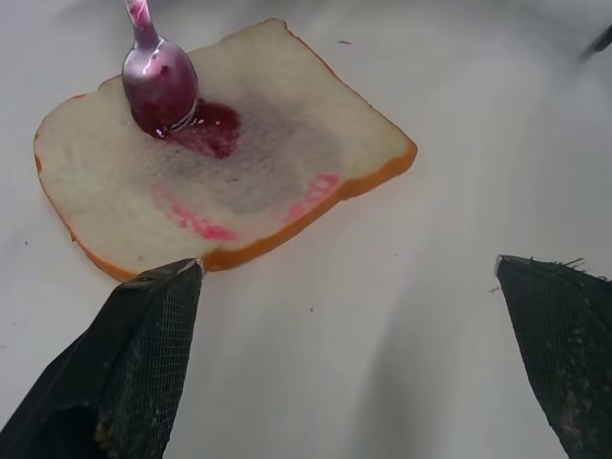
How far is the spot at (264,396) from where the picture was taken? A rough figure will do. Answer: Roughly 131 millimetres from the viewpoint.
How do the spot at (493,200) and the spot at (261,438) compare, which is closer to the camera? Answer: The spot at (261,438) is the nearer one.
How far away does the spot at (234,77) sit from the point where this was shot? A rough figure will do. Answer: Maybe 192 millimetres.
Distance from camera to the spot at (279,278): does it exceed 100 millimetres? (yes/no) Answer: Yes
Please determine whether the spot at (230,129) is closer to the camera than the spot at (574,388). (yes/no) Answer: No
